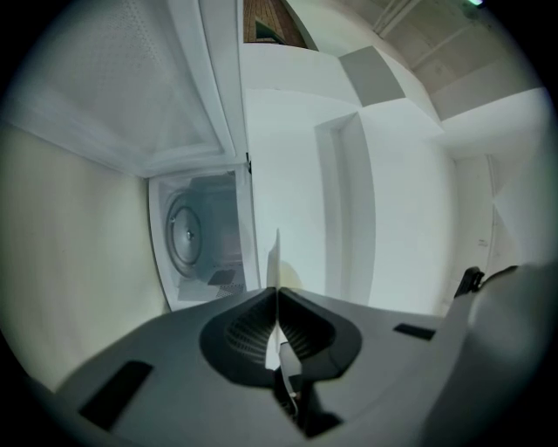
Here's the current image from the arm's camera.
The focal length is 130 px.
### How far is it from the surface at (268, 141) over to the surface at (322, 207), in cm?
Straight line: 37.9 cm.

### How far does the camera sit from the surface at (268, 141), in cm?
52.4 cm.

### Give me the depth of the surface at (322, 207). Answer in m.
Depth: 0.586 m.

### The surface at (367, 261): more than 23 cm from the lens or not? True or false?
true

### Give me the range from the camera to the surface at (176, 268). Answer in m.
About 0.272 m from the camera.

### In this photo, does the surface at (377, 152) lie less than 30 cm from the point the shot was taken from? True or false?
false

